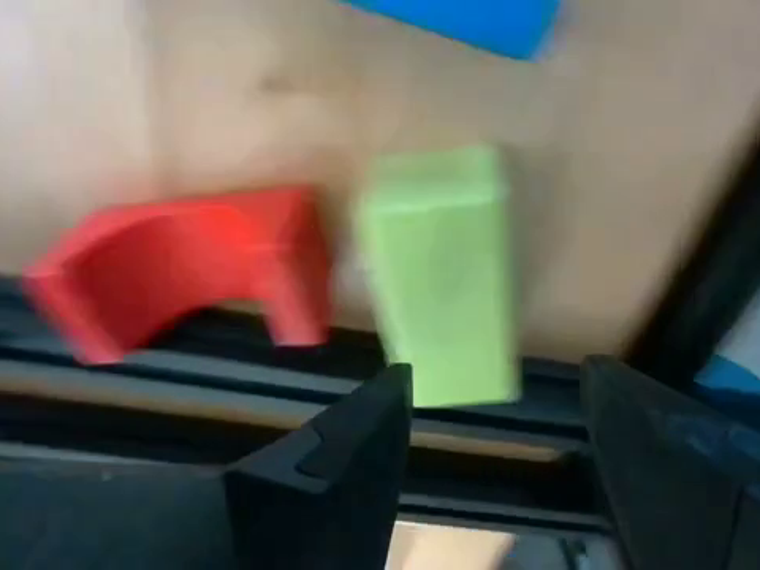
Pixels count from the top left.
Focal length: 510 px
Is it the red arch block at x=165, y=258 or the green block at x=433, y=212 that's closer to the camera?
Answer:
The green block
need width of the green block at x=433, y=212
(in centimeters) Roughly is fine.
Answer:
Roughly 3 cm
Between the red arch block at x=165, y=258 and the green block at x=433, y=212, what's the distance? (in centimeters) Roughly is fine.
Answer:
Roughly 7 cm
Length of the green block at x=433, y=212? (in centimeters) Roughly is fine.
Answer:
Roughly 6 cm
